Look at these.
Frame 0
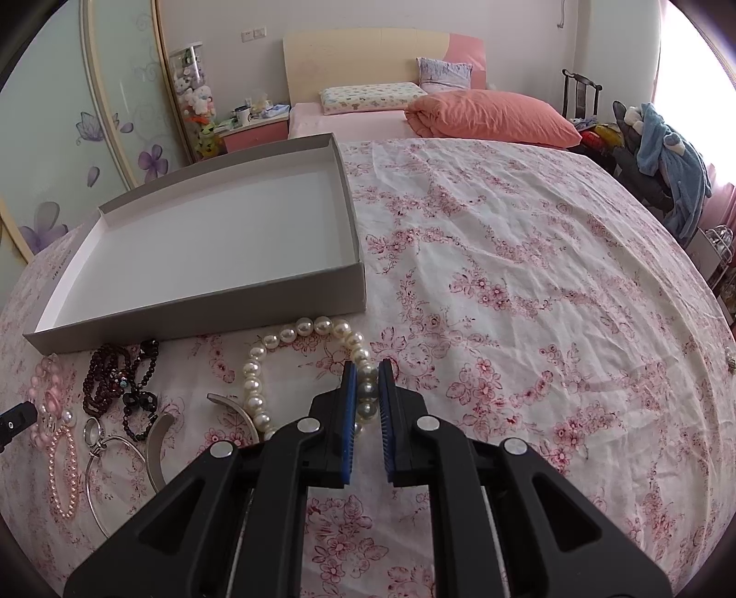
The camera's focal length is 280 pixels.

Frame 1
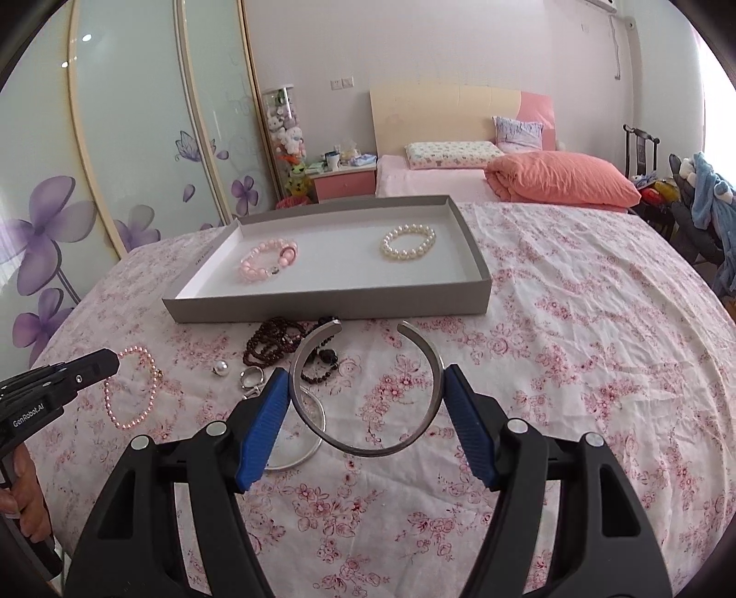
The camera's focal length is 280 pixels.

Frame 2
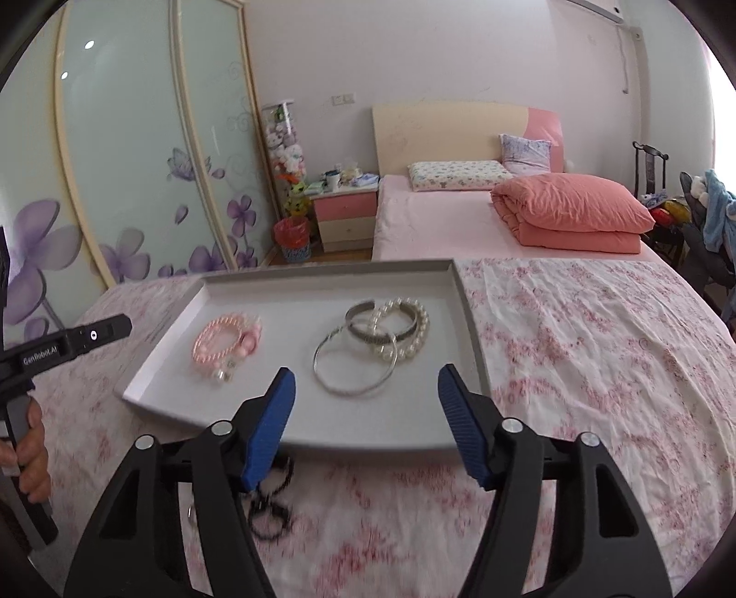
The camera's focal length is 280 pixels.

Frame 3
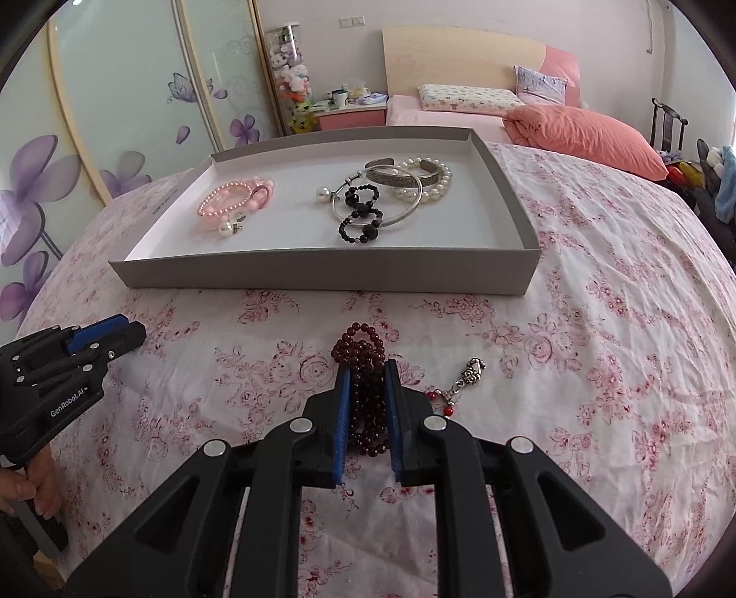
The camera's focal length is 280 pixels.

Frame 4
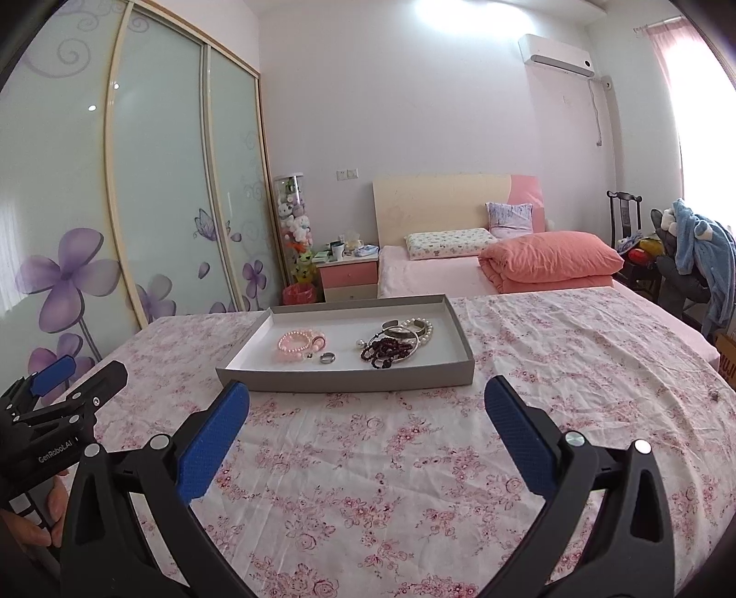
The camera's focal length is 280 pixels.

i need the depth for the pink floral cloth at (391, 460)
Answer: around 224 mm
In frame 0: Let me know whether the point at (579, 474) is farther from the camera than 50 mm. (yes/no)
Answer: yes
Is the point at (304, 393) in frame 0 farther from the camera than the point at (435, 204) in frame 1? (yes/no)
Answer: no
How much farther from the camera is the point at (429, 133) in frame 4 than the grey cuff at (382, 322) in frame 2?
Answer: 1743 mm
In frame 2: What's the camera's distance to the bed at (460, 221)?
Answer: around 1200 mm
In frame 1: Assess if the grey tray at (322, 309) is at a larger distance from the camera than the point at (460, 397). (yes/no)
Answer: yes
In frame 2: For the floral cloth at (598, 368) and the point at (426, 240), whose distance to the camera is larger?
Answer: the point at (426, 240)
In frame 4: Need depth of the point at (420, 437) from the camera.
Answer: around 245 mm
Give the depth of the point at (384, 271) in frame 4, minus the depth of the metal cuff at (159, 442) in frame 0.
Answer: 1669 mm
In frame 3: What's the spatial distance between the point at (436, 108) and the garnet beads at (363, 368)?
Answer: around 1684 mm
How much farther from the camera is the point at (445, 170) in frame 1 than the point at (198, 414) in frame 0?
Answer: 1448 mm
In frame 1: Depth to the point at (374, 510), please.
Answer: around 121 mm
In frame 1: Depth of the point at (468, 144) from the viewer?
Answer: around 1729 mm
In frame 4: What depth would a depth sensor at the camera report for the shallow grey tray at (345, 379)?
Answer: around 309 mm
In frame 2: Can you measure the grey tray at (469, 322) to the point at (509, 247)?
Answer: around 919 mm
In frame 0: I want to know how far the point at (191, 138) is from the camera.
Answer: around 1560 mm
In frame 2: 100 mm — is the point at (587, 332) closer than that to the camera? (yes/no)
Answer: no
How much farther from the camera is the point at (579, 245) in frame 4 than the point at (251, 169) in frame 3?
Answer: 765 mm
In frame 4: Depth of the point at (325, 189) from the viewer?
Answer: around 2246 mm
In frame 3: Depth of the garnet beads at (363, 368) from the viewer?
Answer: around 122 mm
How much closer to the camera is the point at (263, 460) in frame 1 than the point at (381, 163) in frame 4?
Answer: 2064 mm
